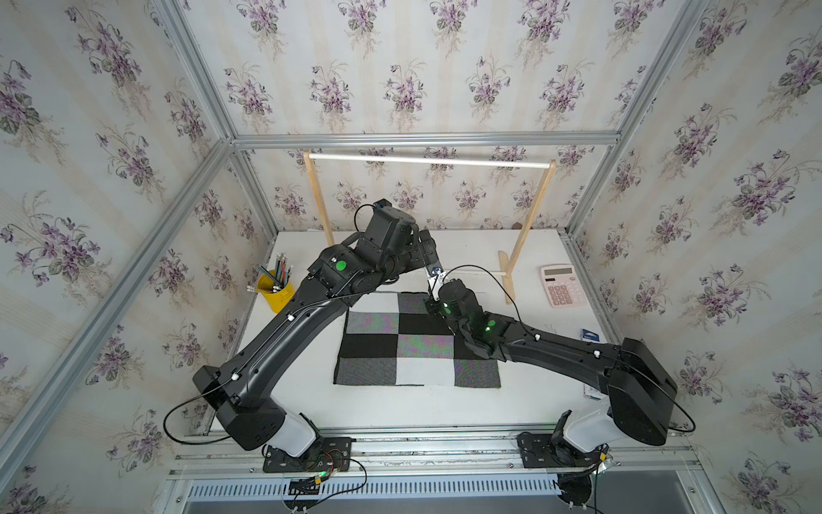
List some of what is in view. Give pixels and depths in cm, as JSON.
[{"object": "coloured pencils bunch", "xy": [278, 281], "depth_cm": 95.7}]
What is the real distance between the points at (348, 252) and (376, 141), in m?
0.616
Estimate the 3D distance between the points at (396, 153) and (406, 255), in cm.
58.2
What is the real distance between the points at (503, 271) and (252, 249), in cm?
90.4
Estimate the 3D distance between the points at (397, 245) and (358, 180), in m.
0.700
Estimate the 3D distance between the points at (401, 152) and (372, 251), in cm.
65.5
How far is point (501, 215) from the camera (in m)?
1.234
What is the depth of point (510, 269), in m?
1.037
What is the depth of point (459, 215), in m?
1.231
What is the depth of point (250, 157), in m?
1.038
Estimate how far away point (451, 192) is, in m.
1.150
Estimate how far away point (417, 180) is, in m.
1.123
